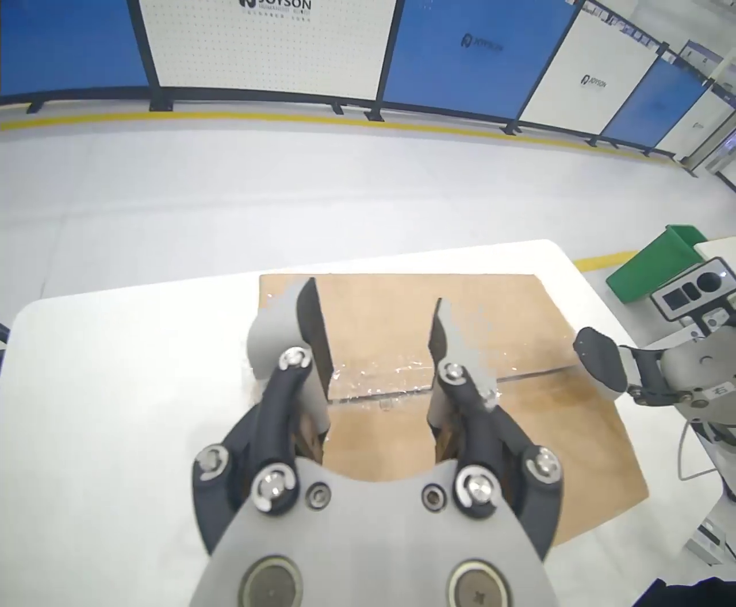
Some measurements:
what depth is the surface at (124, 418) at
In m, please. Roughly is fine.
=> 0.29
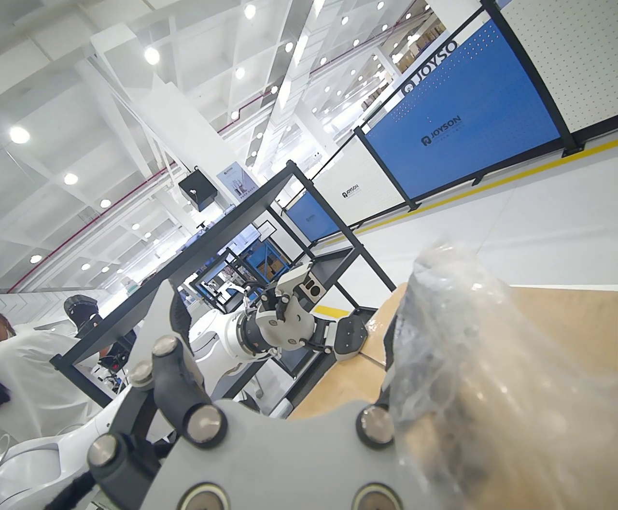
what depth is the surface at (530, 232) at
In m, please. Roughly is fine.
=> 1.24
